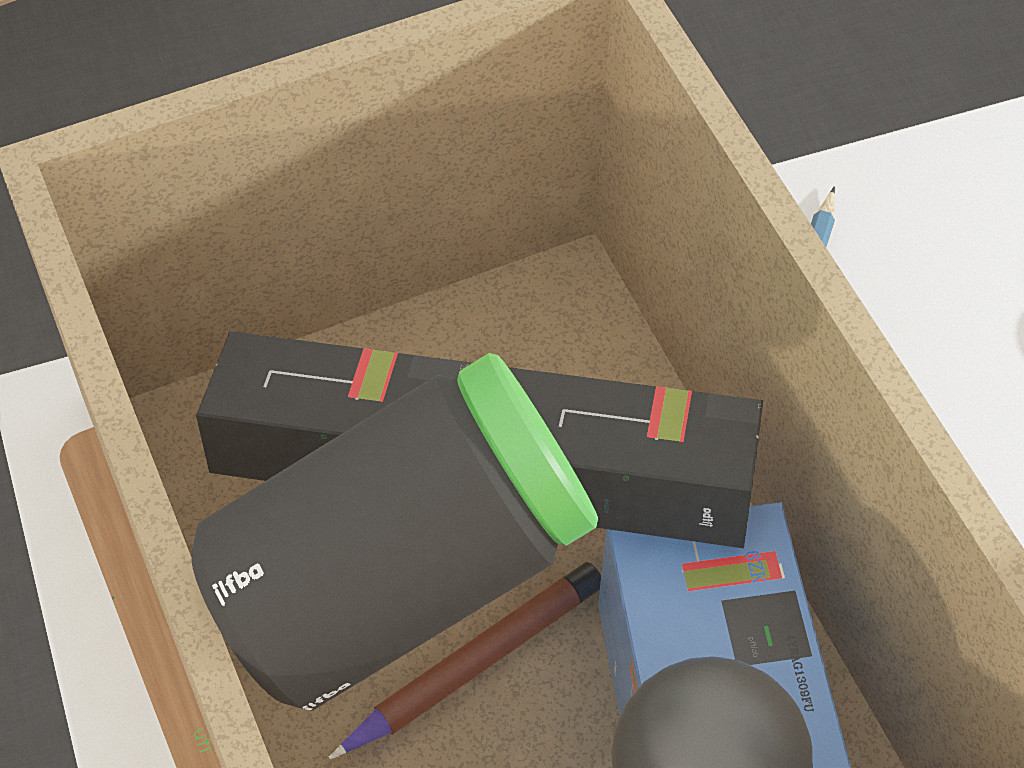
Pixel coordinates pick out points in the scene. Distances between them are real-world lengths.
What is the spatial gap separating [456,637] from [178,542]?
0.19 m

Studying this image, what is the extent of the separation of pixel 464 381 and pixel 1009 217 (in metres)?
0.40

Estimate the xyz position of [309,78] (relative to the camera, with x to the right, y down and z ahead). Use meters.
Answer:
(-0.077, -0.116, 0.708)

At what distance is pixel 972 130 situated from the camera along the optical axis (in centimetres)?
91.5

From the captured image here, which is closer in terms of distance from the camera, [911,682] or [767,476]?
[911,682]

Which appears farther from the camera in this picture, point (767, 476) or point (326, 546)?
point (767, 476)

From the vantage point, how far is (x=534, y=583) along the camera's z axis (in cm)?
77.9

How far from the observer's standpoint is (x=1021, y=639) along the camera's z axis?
1.956 ft

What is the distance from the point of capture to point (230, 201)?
2.449ft

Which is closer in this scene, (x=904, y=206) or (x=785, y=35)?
(x=904, y=206)

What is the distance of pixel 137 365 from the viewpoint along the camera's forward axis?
80.9cm

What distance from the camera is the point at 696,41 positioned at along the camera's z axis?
193.3 cm

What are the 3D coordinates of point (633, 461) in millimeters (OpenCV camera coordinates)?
(45, 28, 684)

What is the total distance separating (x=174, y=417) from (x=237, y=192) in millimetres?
126

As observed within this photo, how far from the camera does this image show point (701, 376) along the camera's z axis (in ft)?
2.64

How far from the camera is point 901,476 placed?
2.101ft

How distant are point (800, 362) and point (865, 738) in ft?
0.53

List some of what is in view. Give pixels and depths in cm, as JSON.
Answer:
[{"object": "jar", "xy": [389, 534], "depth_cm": 57.2}]
